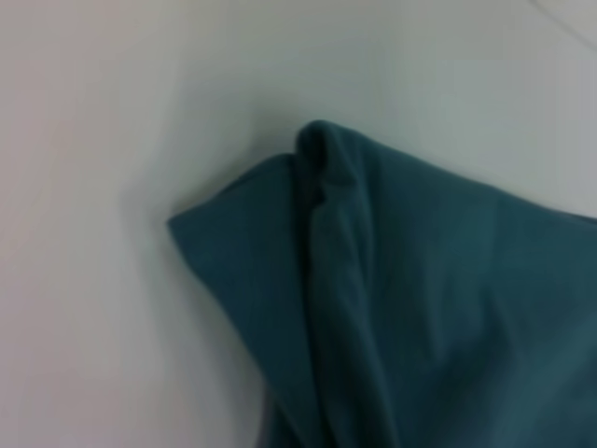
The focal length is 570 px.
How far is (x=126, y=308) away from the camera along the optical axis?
18.5 cm

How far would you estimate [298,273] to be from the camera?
22.0 centimetres

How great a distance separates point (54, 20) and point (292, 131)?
0.099 meters

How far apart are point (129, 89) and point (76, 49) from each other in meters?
0.020

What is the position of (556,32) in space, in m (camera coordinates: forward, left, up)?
(0.409, -0.188, 0.140)

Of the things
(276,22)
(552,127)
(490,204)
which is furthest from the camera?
(552,127)

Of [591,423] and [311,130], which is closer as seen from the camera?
[311,130]

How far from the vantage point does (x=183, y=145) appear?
0.686 feet

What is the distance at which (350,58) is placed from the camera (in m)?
0.273

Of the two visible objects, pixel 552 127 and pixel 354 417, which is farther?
pixel 552 127

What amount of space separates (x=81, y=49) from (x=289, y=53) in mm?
91

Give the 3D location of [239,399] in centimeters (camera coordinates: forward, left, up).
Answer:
(20.4, 1.9, -6.1)

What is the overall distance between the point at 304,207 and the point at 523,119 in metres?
0.199

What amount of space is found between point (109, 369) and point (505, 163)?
0.253 metres

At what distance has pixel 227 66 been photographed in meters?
0.228

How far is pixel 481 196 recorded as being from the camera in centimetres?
29.5

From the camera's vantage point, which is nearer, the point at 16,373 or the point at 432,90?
the point at 16,373

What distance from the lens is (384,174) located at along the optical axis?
0.258m

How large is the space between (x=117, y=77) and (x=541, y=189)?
26.6 centimetres

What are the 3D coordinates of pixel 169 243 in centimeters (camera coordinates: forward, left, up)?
(19.9, 4.3, -0.5)

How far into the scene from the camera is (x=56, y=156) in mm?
181

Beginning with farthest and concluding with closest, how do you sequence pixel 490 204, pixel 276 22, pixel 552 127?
pixel 552 127 → pixel 490 204 → pixel 276 22

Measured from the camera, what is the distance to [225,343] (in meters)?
0.205
